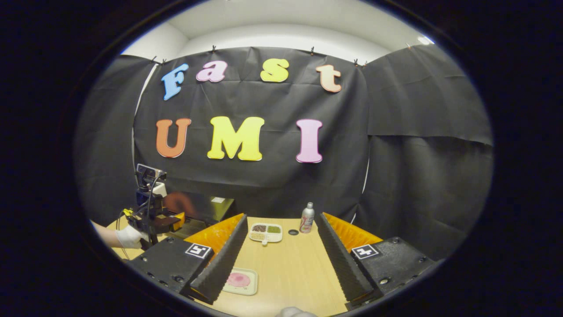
I want to know how far point column 248, row 210 is from the camera.
[A] 1669 millimetres [B] 418 millimetres [C] 835 millimetres
C
what depth is point column 384, row 178 at
[A] 1133 millimetres [B] 635 millimetres [C] 2019 millimetres
B
Tell me how far into the scene point column 270, row 209 sits, measured from the camera.
[A] 842 millimetres [B] 213 millimetres [C] 107 millimetres [D] 424 millimetres
A
Is point column 358, row 171 nearer than 400 millimetres to the camera or not?
[A] Yes [B] No
B
Looking at this photo, what's the depth of point column 163, row 140?
[A] 2326 millimetres [B] 4259 millimetres [C] 1271 millimetres [D] 694 millimetres
D
depth from camera for point column 280, row 189
[A] 1492 millimetres [B] 833 millimetres
B
